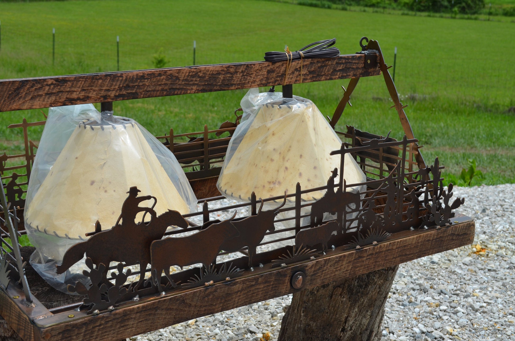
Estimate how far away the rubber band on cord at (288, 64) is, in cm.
181.2
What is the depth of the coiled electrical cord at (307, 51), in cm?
187.8
